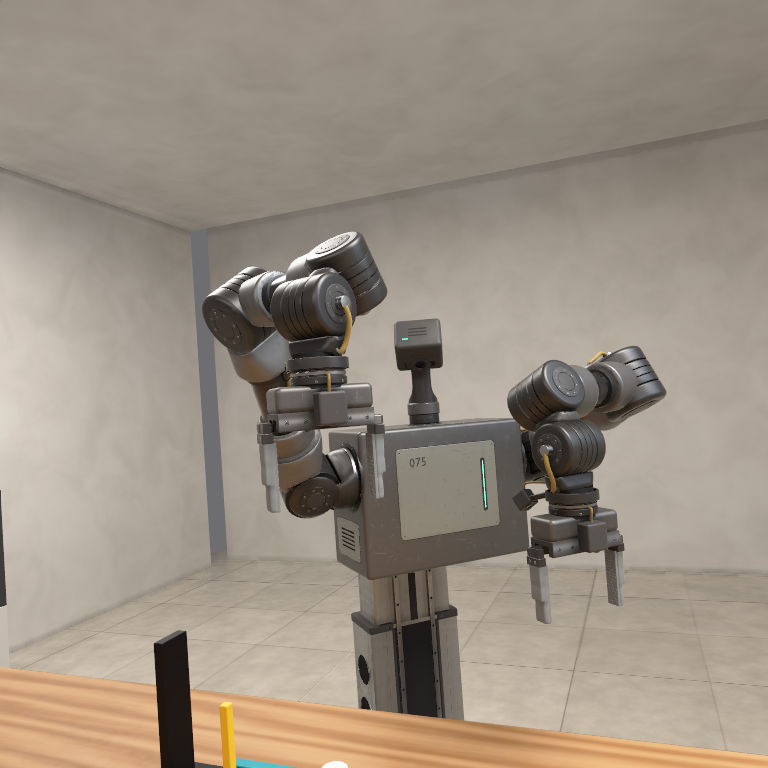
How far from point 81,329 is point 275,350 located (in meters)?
4.224

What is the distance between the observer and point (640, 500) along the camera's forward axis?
15.701 feet

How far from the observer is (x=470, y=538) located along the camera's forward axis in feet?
4.112

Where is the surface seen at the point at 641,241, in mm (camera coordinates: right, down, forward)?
(1895, -1049, 4782)

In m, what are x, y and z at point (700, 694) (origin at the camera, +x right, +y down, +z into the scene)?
(1.386, 1.360, 2.846)

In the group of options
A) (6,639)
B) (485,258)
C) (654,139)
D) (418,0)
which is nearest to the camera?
(6,639)

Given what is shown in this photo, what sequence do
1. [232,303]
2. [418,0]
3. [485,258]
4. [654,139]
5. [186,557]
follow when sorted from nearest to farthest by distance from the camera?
[232,303]
[418,0]
[654,139]
[485,258]
[186,557]

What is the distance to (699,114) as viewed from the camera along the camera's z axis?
4.119m

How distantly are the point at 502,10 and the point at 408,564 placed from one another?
2.614 metres

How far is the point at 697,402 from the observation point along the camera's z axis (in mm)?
4647

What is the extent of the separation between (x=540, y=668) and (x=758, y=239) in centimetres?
328.4

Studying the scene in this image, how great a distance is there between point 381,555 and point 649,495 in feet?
13.494

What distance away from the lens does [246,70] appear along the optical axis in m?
3.200

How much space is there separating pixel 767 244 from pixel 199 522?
497.2 centimetres

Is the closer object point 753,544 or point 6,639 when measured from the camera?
point 6,639

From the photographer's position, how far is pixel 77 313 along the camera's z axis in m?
4.661

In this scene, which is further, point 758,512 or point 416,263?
point 416,263

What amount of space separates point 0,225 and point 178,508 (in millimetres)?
2574

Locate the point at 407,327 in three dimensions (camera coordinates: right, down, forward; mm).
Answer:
(45, -108, 1240)

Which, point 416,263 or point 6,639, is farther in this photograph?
point 416,263

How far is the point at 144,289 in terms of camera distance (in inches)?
209.59

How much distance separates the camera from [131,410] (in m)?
5.085

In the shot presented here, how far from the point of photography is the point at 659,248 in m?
4.738
